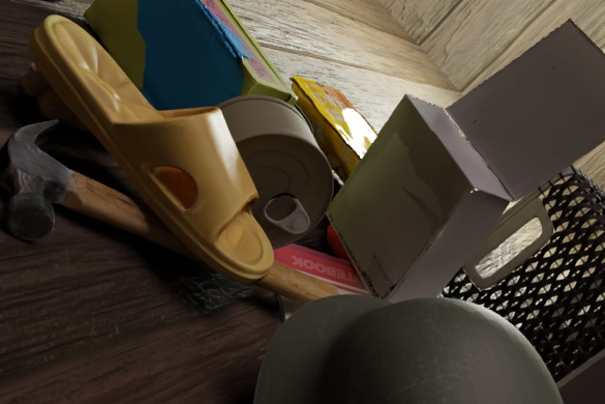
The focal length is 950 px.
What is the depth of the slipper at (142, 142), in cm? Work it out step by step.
Edges: (48, 16), (263, 277)
Actual size across the view ≈ 26.9 cm
Size in pixels = √((263 − 48)² + (277 − 16)²) = 338 px
Depth = focal length × actual size ÷ size in pixels = 950 × 26.9 ÷ 338 = 75.6 cm
